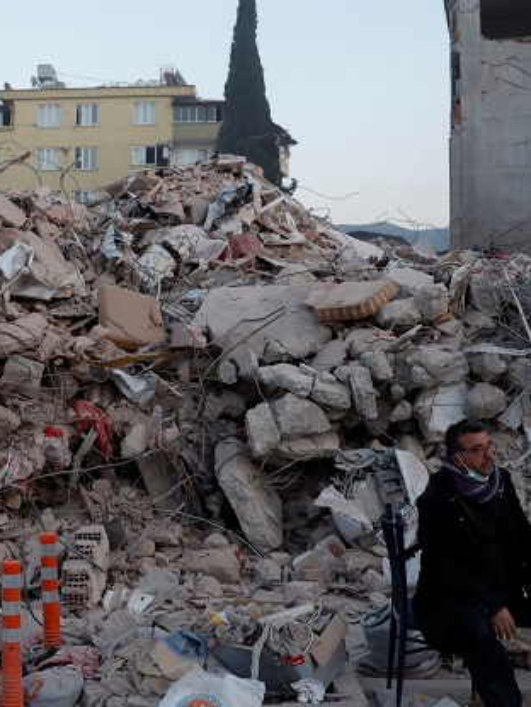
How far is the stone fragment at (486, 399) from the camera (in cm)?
856.2
